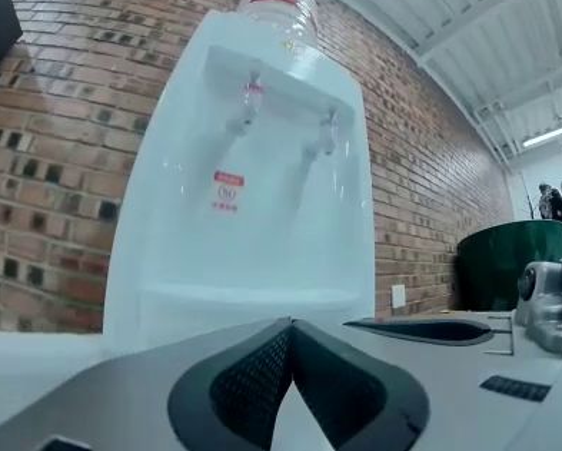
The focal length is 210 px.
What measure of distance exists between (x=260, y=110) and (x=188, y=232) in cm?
18.4

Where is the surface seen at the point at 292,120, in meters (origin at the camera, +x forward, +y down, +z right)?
(0.288, -0.150, 0.015)

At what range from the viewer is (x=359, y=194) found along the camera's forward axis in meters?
0.295

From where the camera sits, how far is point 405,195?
958 mm

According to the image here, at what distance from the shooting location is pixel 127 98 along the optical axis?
1.544 ft

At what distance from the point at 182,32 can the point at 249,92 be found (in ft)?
2.326

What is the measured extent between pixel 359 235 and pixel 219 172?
7.83 inches

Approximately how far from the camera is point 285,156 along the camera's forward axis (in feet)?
0.900

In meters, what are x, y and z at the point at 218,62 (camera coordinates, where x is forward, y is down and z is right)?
(0.229, -0.207, -0.085)

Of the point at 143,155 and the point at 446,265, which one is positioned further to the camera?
the point at 446,265

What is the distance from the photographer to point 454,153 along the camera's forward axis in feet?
4.780

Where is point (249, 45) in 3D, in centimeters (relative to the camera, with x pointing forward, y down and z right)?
(23.9, -24.7, -4.8)

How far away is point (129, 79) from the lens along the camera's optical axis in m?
0.474

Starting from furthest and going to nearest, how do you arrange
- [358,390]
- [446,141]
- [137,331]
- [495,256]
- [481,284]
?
1. [446,141]
2. [481,284]
3. [495,256]
4. [137,331]
5. [358,390]

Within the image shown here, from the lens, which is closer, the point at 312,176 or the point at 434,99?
the point at 312,176

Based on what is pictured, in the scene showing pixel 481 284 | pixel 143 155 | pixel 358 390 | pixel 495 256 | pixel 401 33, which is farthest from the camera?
pixel 401 33

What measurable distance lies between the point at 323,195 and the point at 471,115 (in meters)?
3.686

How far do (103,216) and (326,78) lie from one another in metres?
0.545

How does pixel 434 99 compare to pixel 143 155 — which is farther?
pixel 434 99

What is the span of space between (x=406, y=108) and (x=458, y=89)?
2210mm

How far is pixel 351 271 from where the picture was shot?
0.907 ft

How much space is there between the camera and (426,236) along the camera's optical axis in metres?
0.997

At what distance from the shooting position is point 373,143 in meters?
0.906
